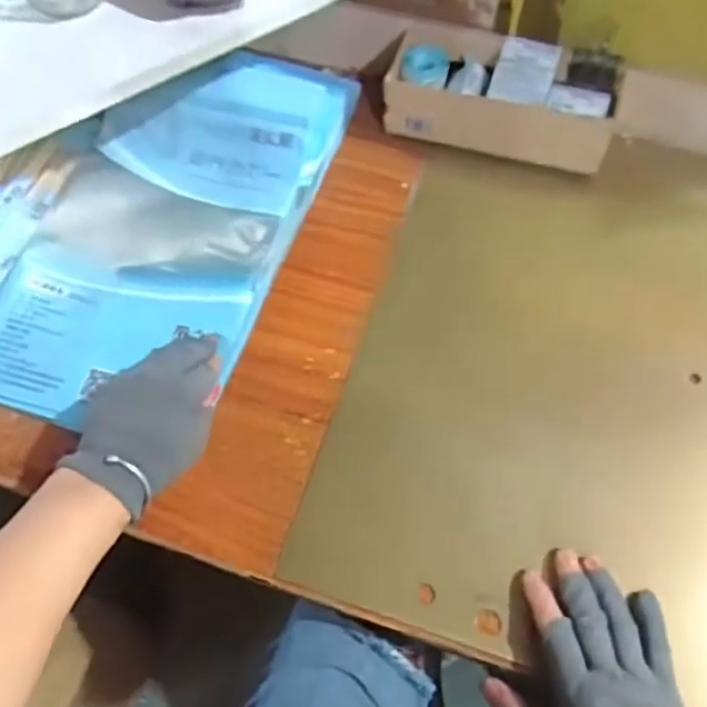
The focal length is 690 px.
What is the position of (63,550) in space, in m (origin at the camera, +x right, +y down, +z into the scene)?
(-0.159, 0.109, 0.380)

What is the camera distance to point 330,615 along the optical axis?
495 millimetres

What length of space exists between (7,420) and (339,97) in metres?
0.401

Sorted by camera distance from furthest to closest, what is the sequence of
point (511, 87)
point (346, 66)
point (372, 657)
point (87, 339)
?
point (346, 66) > point (511, 87) > point (87, 339) > point (372, 657)

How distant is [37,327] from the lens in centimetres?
55.3

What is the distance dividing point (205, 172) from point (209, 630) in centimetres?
63.8

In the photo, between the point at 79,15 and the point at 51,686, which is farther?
the point at 51,686

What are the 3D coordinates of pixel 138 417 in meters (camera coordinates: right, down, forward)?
(-0.142, 0.042, 0.456)

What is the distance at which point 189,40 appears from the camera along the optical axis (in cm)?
57.4

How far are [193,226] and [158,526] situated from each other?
288 millimetres

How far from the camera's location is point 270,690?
48.3cm

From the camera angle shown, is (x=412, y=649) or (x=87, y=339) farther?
(x=87, y=339)

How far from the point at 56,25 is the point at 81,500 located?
398mm

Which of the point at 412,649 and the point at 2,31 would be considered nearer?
the point at 412,649

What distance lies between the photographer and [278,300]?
1.904 feet

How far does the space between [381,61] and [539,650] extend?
0.529m

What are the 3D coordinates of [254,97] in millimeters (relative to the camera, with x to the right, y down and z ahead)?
(-92, -236, 636)

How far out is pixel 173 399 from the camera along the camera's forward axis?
0.465 metres

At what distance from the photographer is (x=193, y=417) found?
474 mm

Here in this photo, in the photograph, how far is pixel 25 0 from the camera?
571 millimetres

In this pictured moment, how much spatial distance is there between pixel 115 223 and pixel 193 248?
73mm

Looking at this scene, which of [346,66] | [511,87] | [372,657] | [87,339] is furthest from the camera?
[346,66]

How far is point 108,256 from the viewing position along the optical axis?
622 mm
